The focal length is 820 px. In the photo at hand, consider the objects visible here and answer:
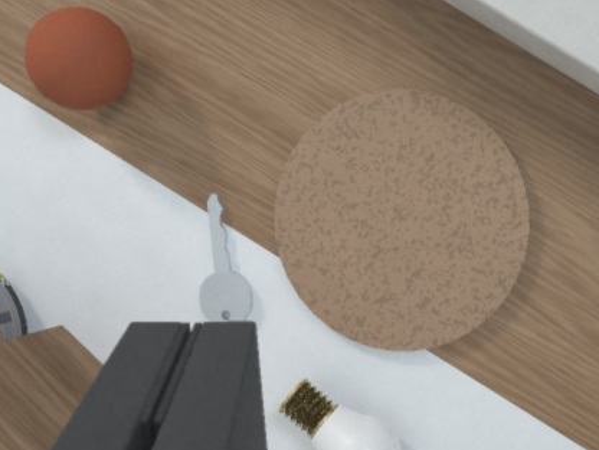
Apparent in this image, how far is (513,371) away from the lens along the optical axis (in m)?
0.302

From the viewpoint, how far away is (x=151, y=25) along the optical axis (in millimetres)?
345

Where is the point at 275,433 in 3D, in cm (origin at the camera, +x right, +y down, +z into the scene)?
(-0.9, 8.5, 33.6)

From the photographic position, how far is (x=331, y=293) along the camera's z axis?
32.0cm

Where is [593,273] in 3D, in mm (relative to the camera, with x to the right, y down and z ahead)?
(107, 18, 290)

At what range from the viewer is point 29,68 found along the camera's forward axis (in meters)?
0.323

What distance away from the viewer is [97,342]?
36.2cm

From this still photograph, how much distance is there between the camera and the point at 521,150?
0.297 m

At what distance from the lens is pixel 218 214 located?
1.102 ft

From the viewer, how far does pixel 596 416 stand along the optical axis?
292 millimetres
